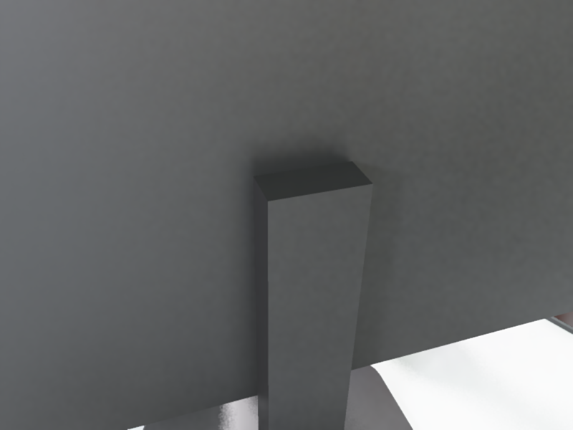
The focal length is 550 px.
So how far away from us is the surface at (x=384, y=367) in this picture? 53.8 centimeters
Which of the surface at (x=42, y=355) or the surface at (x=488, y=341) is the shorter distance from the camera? the surface at (x=42, y=355)
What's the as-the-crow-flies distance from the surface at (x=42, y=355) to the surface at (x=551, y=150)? 32.1 centimeters
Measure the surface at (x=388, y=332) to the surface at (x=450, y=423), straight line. 15.9 centimeters
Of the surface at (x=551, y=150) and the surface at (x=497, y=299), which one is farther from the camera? the surface at (x=497, y=299)
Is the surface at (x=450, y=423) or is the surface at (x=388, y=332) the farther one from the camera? the surface at (x=450, y=423)
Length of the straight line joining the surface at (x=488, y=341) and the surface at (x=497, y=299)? 18.1 centimeters
